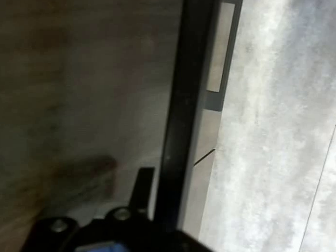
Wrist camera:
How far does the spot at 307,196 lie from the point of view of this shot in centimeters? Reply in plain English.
The spot at 307,196 is at a depth of 82.5 centimetres.
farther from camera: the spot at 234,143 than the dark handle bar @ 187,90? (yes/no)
yes
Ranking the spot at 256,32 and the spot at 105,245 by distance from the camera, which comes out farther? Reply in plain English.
Of the two, the spot at 256,32 and the spot at 105,245, the farther is the spot at 256,32.
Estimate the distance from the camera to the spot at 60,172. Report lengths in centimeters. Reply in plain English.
The spot at 60,172 lies at roughly 11.5 centimetres from the camera.
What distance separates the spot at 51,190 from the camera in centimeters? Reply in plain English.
From where the picture was taken, the spot at 51,190 is about 11.4 centimetres away.
